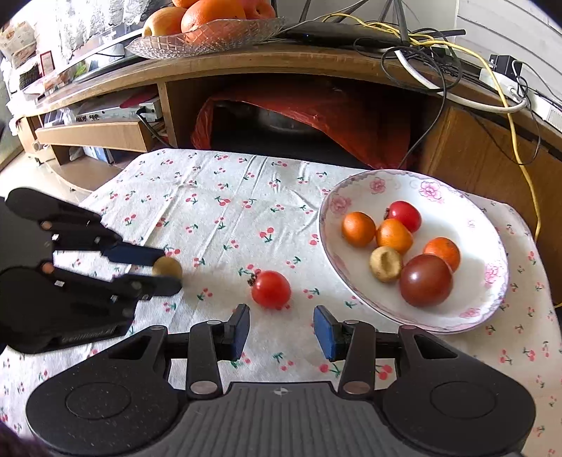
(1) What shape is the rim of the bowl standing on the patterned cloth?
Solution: Round
(2) Find the distance between the wooden desk at [281, 59] and the camera.
Solution: approx. 9.2 inches
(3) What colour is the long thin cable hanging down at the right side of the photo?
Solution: Yellow
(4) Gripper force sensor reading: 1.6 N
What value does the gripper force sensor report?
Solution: 1.6 N
(5) The spot at [202, 222] to the white flowered bowl at [355, 196], how far?
Solution: approx. 6.0 inches
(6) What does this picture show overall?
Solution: A robot gripper is over a table with a floral cloth, where there is a bowl of round fruit-like items, a loose red one and a black robotic hand.
